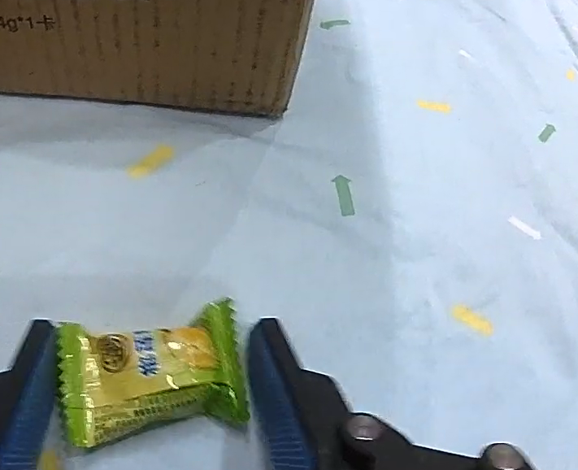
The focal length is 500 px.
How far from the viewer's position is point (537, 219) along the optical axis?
177 millimetres

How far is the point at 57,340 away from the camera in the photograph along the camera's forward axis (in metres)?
0.105

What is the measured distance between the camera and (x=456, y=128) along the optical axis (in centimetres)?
19.5

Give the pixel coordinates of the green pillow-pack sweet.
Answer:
[151,385]

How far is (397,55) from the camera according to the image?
215 millimetres

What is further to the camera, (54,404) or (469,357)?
(469,357)

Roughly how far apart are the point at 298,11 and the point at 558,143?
0.143m

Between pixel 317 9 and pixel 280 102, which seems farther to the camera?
pixel 317 9

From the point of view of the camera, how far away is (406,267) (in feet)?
0.503

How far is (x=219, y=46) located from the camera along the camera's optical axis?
5.80 inches

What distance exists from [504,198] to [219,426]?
13.1 centimetres

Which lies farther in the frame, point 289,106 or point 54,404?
point 289,106

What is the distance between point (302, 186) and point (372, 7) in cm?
12.9

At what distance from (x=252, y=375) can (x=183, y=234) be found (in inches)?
1.96

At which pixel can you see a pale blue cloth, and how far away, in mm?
(472, 206), 173 mm

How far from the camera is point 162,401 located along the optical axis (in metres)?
0.107

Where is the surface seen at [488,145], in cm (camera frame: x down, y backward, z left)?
(-3.4, -19.4, -8.4)

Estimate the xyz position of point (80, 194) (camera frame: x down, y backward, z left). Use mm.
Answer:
(-12, -144, 64)

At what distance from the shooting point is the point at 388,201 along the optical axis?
6.55 inches
